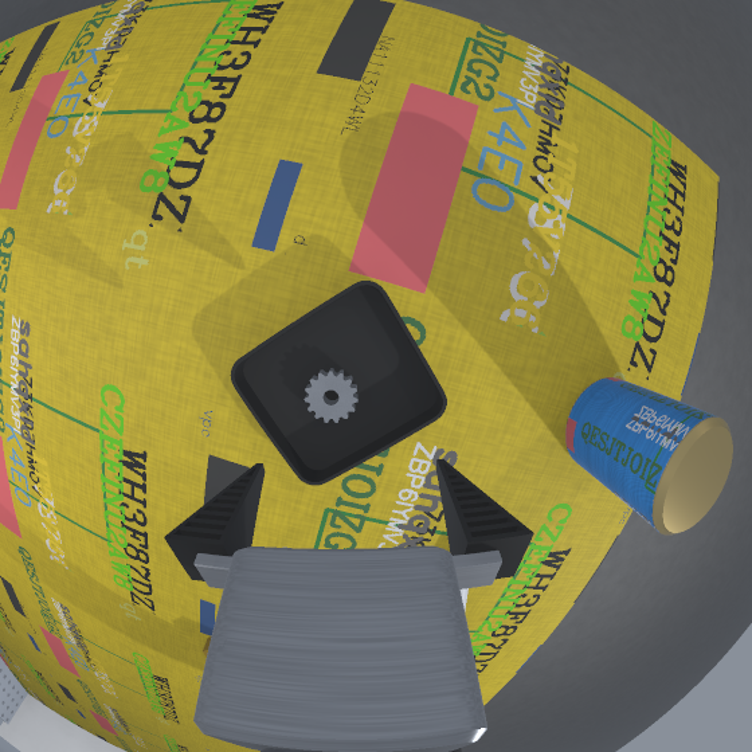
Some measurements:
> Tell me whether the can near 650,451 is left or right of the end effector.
The answer is right.
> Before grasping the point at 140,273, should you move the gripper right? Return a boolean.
false
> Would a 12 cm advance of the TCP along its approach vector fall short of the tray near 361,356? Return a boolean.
false
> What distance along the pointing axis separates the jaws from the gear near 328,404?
I'd say 6 cm.
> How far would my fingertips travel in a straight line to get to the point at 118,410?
Something like 19 cm.
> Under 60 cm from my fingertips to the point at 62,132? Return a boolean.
true
